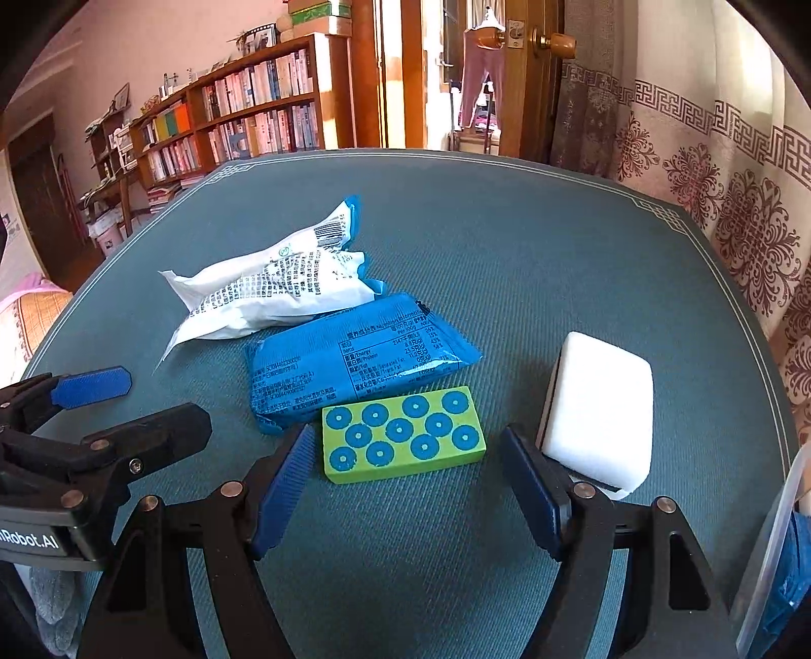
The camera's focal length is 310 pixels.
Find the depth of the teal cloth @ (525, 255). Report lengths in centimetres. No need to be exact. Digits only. 20
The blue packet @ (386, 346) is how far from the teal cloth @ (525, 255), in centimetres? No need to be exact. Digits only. 13
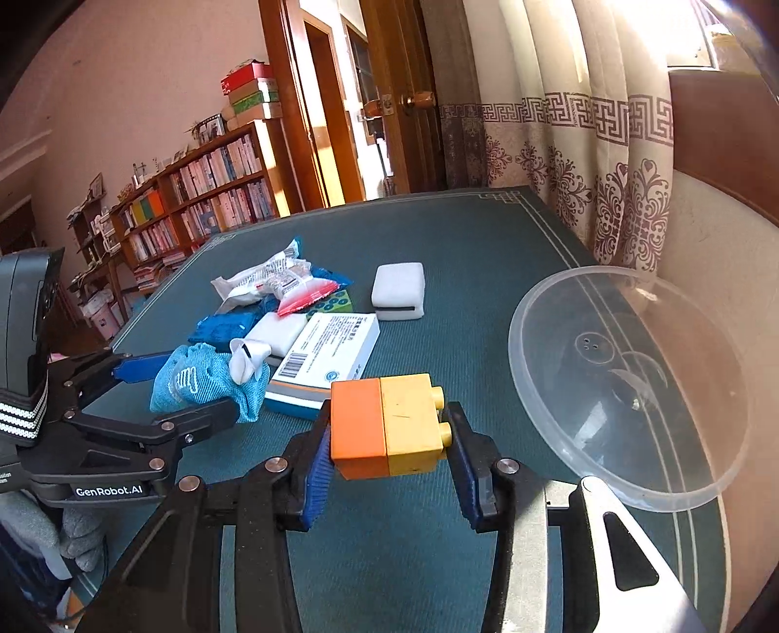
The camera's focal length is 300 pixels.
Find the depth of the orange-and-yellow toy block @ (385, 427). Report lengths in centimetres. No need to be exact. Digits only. 10
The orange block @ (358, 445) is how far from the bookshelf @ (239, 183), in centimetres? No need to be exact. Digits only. 159
